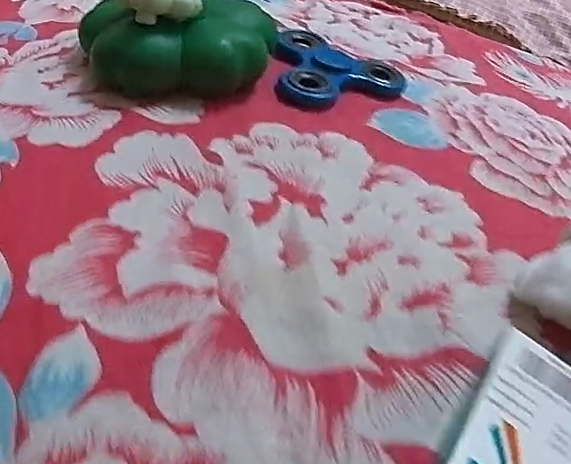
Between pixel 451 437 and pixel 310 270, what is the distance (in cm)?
6.9

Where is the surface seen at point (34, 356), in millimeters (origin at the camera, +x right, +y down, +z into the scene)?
(-69, 32, 135)

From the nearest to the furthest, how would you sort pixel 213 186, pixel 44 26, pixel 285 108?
pixel 213 186, pixel 285 108, pixel 44 26

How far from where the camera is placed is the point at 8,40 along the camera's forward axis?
26.0 centimetres

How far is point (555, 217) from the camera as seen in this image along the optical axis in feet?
0.760

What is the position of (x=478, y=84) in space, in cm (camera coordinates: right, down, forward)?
(11.8, -9.6, 31.5)

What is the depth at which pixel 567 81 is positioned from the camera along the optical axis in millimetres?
373

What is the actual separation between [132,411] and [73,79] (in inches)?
6.72

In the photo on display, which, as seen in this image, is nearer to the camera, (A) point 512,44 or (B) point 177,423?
(B) point 177,423

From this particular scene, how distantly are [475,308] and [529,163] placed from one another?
119mm

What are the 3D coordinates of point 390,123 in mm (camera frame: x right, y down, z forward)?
(49, -53, 253)

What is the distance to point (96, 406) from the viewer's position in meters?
0.129

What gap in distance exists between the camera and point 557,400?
0.504 feet

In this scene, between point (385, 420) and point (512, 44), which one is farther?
point (512, 44)

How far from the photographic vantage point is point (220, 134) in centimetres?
21.9

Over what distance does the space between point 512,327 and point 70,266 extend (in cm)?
14.8

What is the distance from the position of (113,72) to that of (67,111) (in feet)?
0.084

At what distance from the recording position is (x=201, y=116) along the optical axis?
0.745 ft

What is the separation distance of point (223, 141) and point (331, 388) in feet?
0.370

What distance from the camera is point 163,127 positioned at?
217mm

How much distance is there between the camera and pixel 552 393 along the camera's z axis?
0.156 meters

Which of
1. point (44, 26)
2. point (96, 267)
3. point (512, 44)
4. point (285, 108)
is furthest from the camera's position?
point (512, 44)

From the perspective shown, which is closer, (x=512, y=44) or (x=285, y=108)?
(x=285, y=108)
